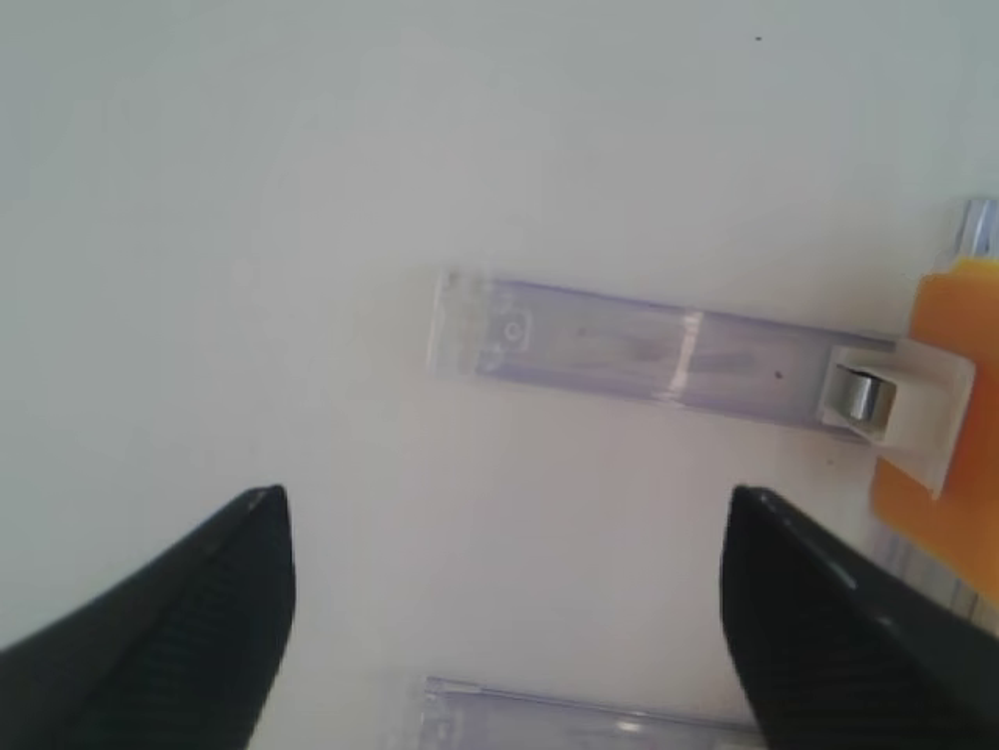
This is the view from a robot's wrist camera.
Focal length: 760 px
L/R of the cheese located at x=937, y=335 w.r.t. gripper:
Right.
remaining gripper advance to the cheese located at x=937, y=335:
12 centimeters.
